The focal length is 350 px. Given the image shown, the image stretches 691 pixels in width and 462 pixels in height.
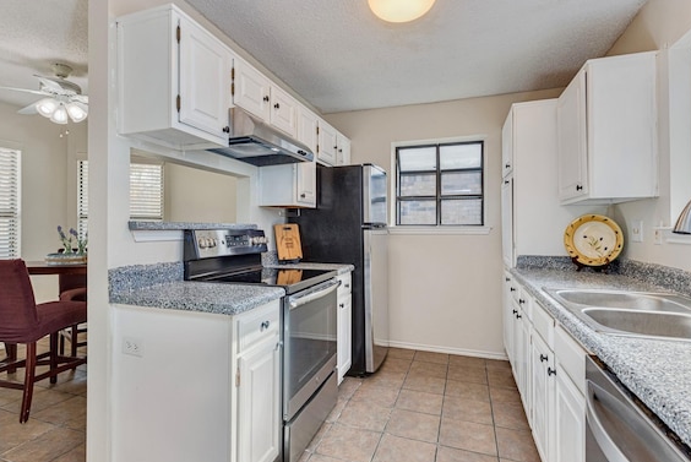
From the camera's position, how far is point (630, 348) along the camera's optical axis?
0.97 m

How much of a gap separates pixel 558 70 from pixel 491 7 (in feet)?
4.06

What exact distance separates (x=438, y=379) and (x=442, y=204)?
1728 millimetres

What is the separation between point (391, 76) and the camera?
307cm

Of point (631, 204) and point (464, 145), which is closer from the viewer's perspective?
point (631, 204)

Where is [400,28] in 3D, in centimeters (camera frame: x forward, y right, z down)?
(235, 36, -134)

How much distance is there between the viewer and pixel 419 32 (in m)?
2.40

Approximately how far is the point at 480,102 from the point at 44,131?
15.7ft

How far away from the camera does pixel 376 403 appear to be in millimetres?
2528

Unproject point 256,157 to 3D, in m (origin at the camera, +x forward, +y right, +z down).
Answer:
(2.42, -0.62, -0.51)

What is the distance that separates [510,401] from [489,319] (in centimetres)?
102

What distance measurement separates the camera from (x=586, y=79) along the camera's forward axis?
6.91ft

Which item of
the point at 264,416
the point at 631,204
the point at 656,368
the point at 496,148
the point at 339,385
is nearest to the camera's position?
the point at 656,368

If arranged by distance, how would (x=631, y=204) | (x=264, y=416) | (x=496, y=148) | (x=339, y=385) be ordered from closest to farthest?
(x=264, y=416) < (x=631, y=204) < (x=339, y=385) < (x=496, y=148)

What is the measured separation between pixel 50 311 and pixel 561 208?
3789 mm

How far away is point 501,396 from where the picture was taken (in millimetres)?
2661

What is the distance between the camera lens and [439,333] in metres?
3.65

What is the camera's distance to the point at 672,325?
1.41m

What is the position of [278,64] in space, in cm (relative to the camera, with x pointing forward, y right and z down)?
(283, -54, -135)

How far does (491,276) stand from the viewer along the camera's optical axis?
3517 mm

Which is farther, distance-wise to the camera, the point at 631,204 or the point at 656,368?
the point at 631,204

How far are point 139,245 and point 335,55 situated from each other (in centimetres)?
197

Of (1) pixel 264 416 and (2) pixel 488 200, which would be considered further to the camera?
(2) pixel 488 200
